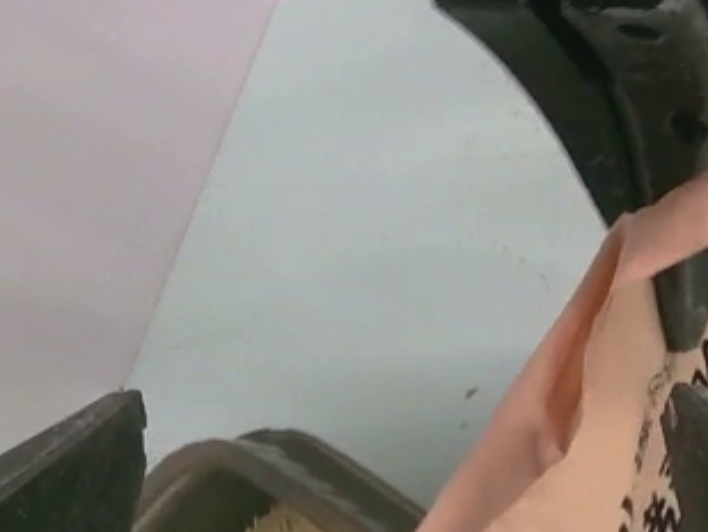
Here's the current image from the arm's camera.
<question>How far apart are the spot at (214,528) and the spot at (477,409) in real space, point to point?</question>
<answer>17 centimeters.</answer>
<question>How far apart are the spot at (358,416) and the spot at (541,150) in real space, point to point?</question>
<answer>20 centimeters.</answer>
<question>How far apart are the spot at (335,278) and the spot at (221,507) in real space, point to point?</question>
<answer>17 centimeters.</answer>
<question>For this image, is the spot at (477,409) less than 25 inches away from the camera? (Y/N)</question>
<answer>Y.</answer>
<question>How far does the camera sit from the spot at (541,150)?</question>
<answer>57 centimeters.</answer>
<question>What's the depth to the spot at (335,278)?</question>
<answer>61 centimeters.</answer>
